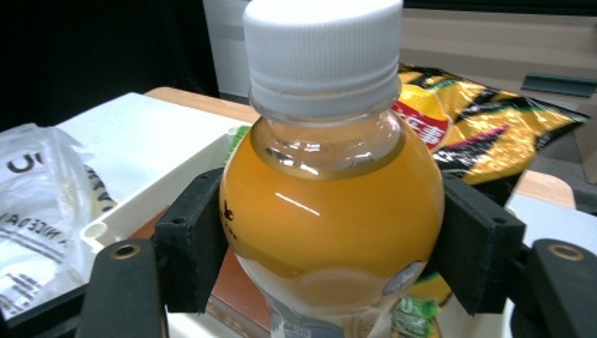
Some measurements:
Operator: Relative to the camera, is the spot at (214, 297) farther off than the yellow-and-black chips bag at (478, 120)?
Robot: yep
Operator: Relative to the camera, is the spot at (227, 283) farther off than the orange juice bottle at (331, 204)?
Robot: yep
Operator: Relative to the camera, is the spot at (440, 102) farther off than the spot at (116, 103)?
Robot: nope
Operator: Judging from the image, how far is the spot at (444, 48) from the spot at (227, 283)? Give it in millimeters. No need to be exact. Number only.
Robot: 1315
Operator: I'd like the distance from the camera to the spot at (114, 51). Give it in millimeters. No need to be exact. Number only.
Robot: 1328
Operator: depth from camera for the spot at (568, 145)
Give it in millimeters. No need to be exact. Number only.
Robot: 1399
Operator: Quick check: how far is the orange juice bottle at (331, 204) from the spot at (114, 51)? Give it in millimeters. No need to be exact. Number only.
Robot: 1589
